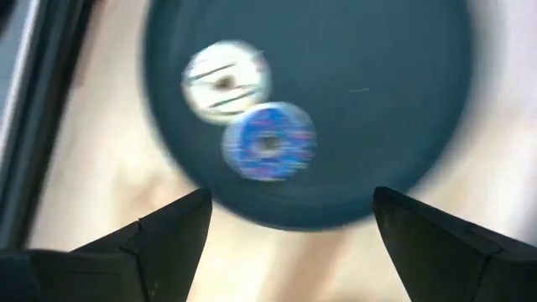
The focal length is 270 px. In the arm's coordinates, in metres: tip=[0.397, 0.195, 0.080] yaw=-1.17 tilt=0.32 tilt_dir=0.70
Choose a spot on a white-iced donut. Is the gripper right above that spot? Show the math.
White-iced donut: pixel (226, 75)
Spot straight below the gripper: (297, 180)
Error right in the picture ≈ -0.037 m
Error up in the picture ≈ 0.060 m
Picture right, in the arm's axes = (cos(yaw), sin(yaw)) = (cos(-1.17), sin(-1.17)) = (0.390, -0.921)
Picture up, in the arm's axes = (-sin(yaw), cos(yaw)) = (0.921, 0.390)
Move = error right × picture right + error up × picture up = -0.037 × (0.390, -0.921) + 0.060 × (0.921, 0.390) = (0.041, 0.057) m
New position = tip + move = (0.397, 0.195) + (0.041, 0.057) = (0.438, 0.252) m
Distance to move = √(0.041² + 0.057²) = 0.070 m
Lined up (within 0.02 m)? 0.070 ≥ 0.02, so no
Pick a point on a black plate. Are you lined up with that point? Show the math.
Black plate: pixel (367, 58)
Spot straight below the gripper: (297, 180)
Error right in the picture ≈ 0.042 m
Error up in the picture ≈ 0.073 m
Picture right, in the arm's axes = (cos(yaw), sin(yaw)) = (cos(-1.17), sin(-1.17)) = (0.390, -0.921)
Picture up, in the arm's axes = (-sin(yaw), cos(yaw)) = (0.921, 0.390)
Move = error right × picture right + error up × picture up = 0.042 × (0.390, -0.921) + 0.073 × (0.921, 0.390) = (0.084, -0.010) m
New position = tip + move = (0.397, 0.195) + (0.084, -0.010) = (0.481, 0.185) m
Distance to move = √(0.084² + (-0.010)²) = 0.085 m
Lined up (within 0.02 m)? 0.085 ≥ 0.02, so no
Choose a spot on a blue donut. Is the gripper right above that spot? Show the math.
Blue donut: pixel (269, 138)
Spot straight below the gripper: (297, 180)
Error right in the picture ≈ -0.014 m
Error up in the picture ≈ 0.026 m
Picture right, in the arm's axes = (cos(yaw), sin(yaw)) = (cos(-1.17), sin(-1.17)) = (0.390, -0.921)
Picture up, in the arm's axes = (-sin(yaw), cos(yaw)) = (0.921, 0.390)
Move = error right × picture right + error up × picture up = -0.014 × (0.390, -0.921) + 0.026 × (0.921, 0.390) = (0.018, 0.023) m
New position = tip + move = (0.397, 0.195) + (0.018, 0.023) = (0.415, 0.218) m
Distance to move = √(0.018² + 0.023²) = 0.029 m
Lined up (within 0.02 m)? 0.029 ≥ 0.02, so no
